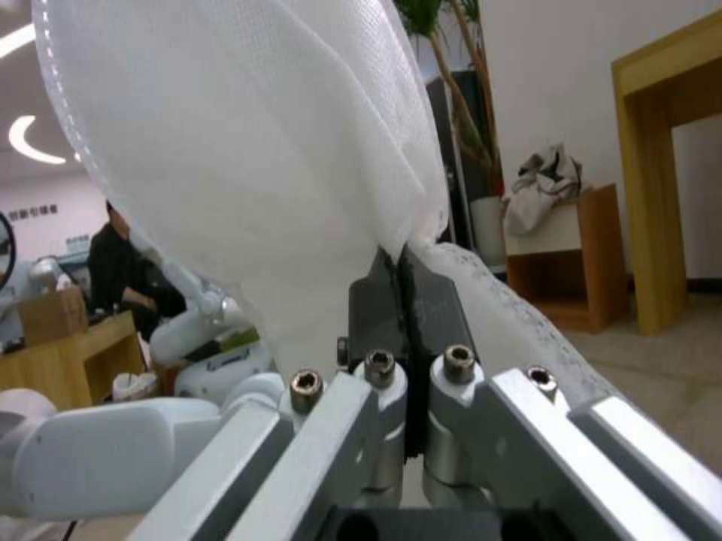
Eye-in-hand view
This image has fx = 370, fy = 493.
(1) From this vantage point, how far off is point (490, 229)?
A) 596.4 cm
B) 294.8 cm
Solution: B
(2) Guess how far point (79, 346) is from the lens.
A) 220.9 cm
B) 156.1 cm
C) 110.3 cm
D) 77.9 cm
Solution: B
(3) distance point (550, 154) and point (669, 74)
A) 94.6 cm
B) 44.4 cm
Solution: B
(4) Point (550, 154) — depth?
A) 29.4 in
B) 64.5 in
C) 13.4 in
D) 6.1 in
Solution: B
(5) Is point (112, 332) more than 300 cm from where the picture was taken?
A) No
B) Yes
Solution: A
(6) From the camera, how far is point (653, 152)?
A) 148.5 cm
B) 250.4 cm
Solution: A
